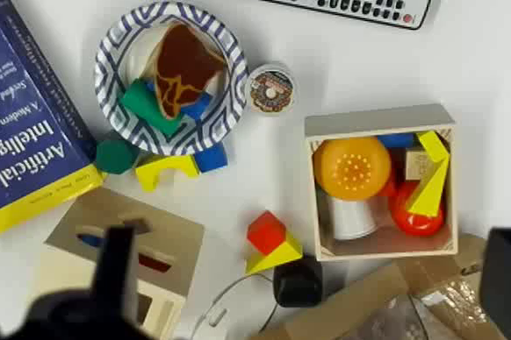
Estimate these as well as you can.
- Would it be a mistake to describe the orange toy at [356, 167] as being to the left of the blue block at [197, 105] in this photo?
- yes
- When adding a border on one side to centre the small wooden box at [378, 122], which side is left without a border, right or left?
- left
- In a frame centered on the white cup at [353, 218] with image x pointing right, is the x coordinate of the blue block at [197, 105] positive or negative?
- negative
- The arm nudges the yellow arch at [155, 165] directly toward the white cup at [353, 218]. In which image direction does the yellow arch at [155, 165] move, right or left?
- right
